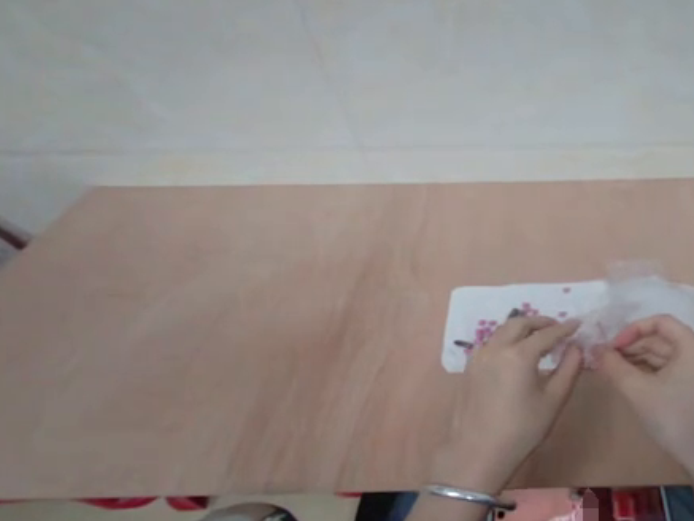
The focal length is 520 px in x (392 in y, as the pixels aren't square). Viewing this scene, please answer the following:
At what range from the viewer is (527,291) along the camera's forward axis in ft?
1.765

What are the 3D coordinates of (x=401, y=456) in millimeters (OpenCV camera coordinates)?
(42, 219, 442)

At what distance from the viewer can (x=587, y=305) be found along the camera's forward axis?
48.7 cm

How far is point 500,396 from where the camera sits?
10.95 inches

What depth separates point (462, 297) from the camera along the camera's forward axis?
22.03 inches

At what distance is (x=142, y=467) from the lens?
50.0cm

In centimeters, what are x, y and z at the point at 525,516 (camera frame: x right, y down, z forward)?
(13.6, 28.0, 39.4)

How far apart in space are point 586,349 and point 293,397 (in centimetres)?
29.7

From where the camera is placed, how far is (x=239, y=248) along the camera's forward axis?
0.730 m

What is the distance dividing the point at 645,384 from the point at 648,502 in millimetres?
226

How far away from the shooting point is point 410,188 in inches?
30.56

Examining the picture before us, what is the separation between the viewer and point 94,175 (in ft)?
2.913

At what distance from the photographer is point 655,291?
1.545 feet

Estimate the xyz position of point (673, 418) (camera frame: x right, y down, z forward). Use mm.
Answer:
(164, 112, 230)
